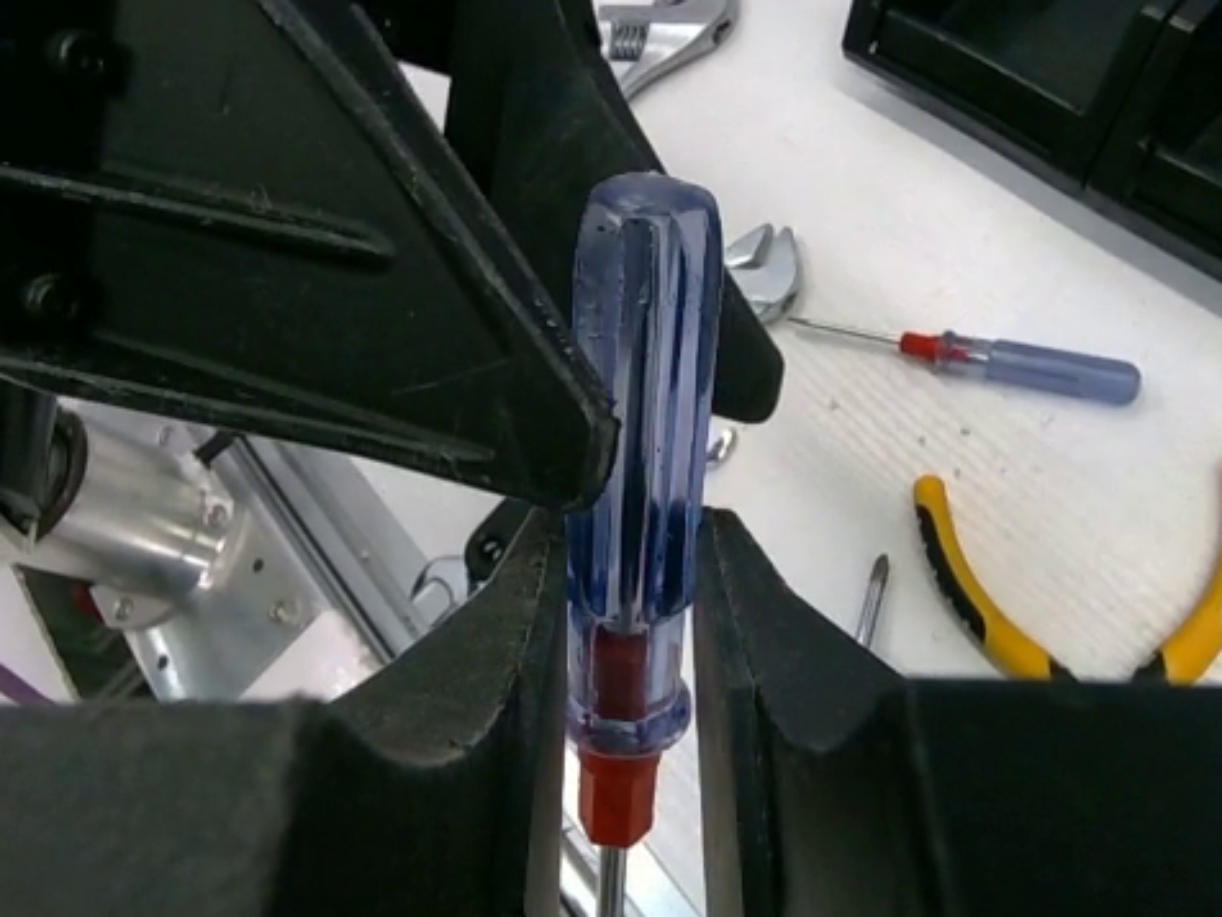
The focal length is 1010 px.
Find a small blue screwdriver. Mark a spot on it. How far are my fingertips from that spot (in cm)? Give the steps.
Where the fingertips would meet: at (628, 536), depth ≈ 14.9 cm
Small blue screwdriver: at (1015, 358), depth ≈ 36.3 cm
Ahead = object depth - fingertip depth = 36.3 - 14.9 = 21.4 cm
Right of the fingertips ≈ 13.7 cm
Down from the fingertips ≈ -3.0 cm
Total distance = √(ahead² + right² + down²) = √(21.4² + 13.7² + (-3.0)²) = 25.6 cm
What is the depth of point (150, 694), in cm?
44.6
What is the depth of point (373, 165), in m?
0.117
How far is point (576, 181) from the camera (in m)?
0.187
